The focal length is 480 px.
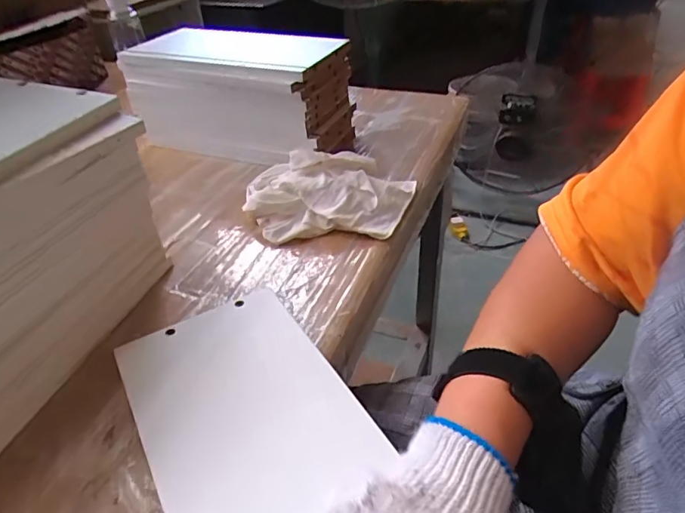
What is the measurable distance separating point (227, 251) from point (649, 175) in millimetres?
408

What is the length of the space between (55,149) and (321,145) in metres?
0.369

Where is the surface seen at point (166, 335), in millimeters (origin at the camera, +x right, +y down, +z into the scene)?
(-152, 68, 415)

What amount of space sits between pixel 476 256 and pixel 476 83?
0.736 m

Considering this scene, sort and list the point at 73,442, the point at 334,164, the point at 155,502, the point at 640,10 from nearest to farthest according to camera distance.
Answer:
1. the point at 155,502
2. the point at 73,442
3. the point at 334,164
4. the point at 640,10

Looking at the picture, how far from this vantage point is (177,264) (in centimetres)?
52.0

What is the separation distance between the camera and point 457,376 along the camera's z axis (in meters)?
0.288

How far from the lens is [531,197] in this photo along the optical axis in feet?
6.572

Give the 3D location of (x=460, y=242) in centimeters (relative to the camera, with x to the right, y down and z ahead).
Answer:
(48.5, -5.8, 198.0)

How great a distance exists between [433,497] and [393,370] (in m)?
0.900

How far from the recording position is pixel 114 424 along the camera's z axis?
36.3 cm

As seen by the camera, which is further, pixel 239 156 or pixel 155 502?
pixel 239 156

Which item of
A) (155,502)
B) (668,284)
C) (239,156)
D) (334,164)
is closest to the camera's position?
(668,284)

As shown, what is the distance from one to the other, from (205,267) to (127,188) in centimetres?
12.1

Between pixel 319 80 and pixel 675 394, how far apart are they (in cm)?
56.0

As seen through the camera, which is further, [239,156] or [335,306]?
[239,156]

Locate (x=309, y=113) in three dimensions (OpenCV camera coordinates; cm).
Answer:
(-4.4, -18.9, 63.2)

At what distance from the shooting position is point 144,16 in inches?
61.23

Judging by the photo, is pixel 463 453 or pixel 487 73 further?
pixel 487 73

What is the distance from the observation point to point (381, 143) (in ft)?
2.429

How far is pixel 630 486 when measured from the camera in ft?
0.847

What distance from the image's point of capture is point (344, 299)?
46.2 cm

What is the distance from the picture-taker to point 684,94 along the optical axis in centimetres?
25.1
